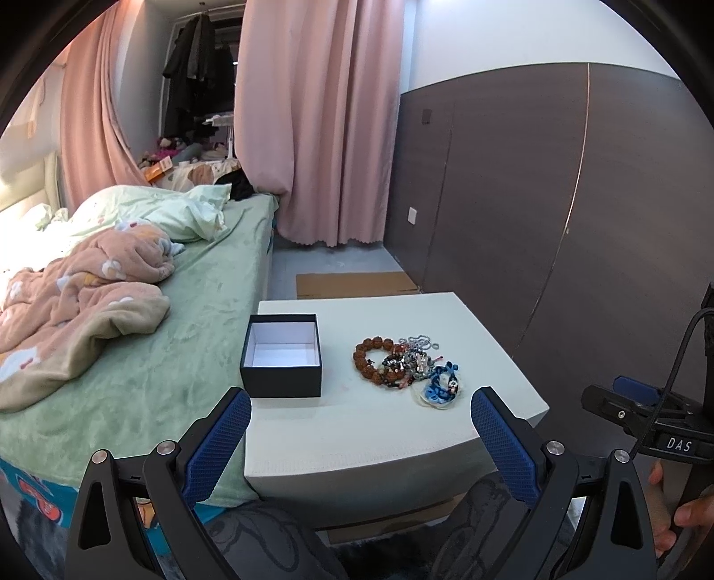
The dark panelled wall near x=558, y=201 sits 0.598 m from the camera.
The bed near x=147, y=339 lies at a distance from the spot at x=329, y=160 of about 1.529 m.
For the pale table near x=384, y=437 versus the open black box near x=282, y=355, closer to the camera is the pale table.
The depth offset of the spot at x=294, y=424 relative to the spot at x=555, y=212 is -0.302 m.
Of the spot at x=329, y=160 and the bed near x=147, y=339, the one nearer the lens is the bed near x=147, y=339.
